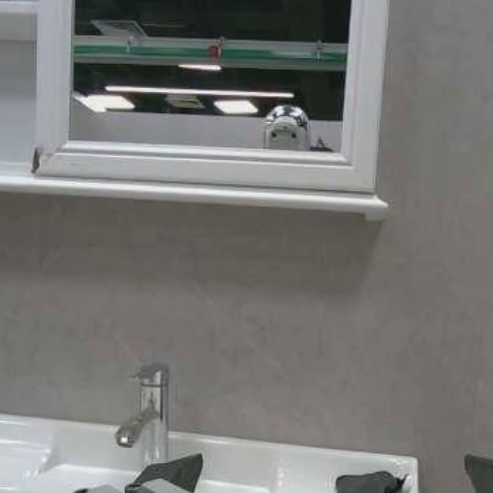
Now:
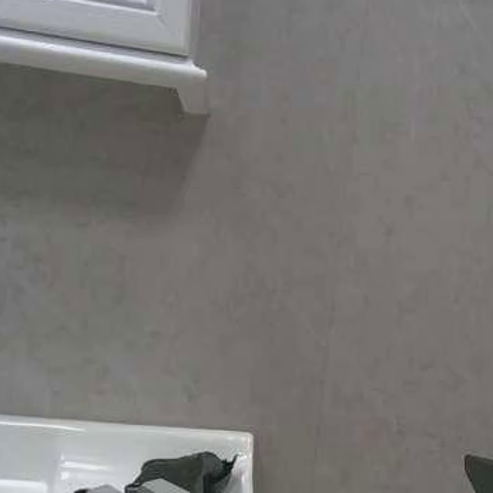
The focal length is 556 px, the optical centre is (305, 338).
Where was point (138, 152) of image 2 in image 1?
[332, 250]
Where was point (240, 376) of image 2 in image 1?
[406, 413]
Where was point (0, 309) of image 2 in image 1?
[237, 364]
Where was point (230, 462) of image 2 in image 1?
[401, 479]
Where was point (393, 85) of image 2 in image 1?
out of view
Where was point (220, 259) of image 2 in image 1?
[391, 326]
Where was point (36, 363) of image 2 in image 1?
[260, 402]
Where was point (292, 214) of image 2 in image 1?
[447, 290]
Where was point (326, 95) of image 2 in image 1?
[473, 198]
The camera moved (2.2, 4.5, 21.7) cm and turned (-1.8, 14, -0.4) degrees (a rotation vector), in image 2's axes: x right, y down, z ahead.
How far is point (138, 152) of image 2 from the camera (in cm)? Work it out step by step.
In image 1: (332, 250)
Lens distortion: small
Corrected for the turn = (332, 250) rotated by (1.8, -14, 0.4) degrees = (195, 230)
Shift in y = 230 - 152 = 78 px
Pixels from centre = 230 - 338 = -108 px
Depth = (focal length · move down - pixels from centre · move ahead) / shift = (556 · 4.5 - (-108) · 21.7) / 78 = (2502 - (-2343.6)) / 78 = 4845.6 / 78 = 62.1 cm
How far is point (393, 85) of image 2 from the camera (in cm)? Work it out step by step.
In image 1: out of view, so can't triangulate
Depth ≈ 63.5 cm
